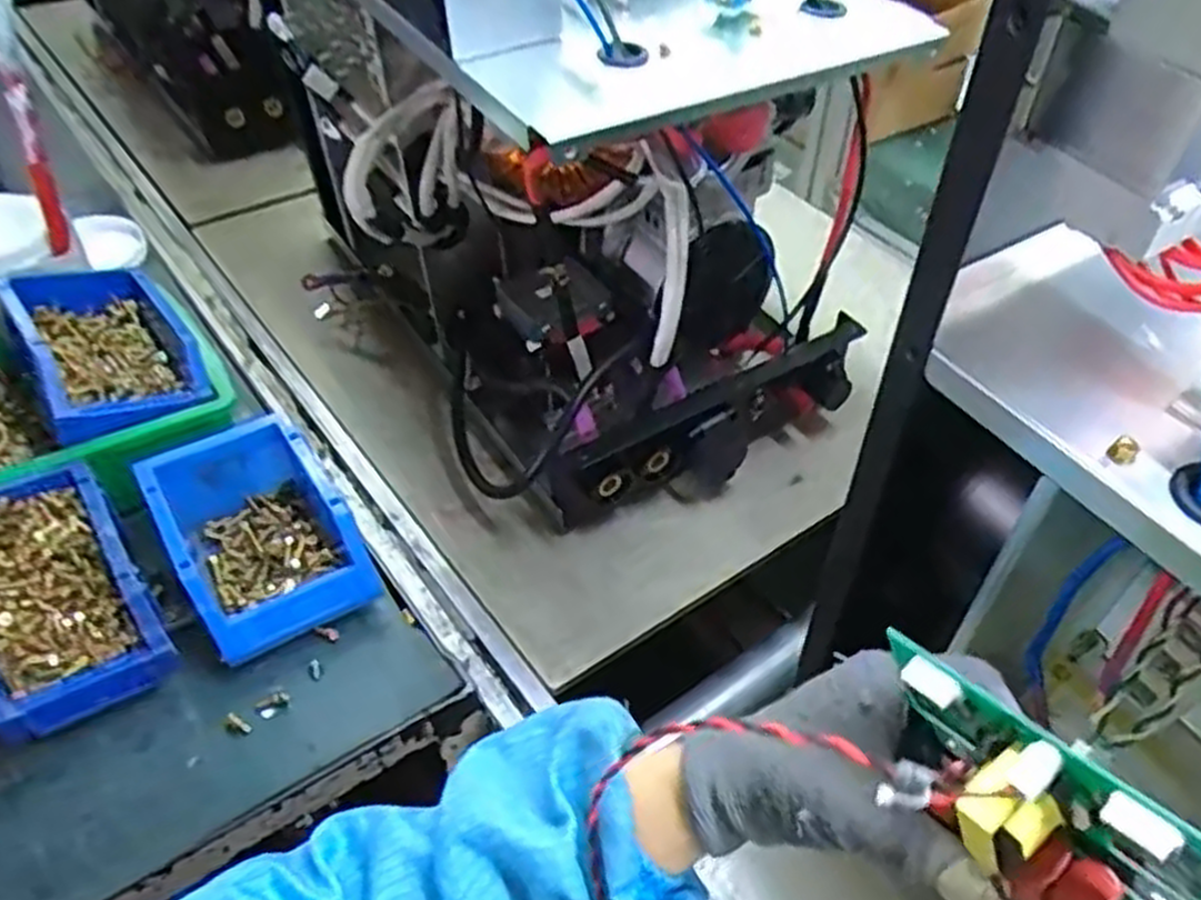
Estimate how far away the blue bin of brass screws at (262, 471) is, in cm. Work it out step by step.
Opposite edges: (213, 434), (307, 632)
Actual size: about 15.3 cm
Apparent size = sqrt((307 - 213)^2 + (632 - 434)^2) = 219 px
Focal length: about 850 px
Distance from the camera = focal length * actual size / apparent size = 850 * 15.3 / 219 = 59.4 cm
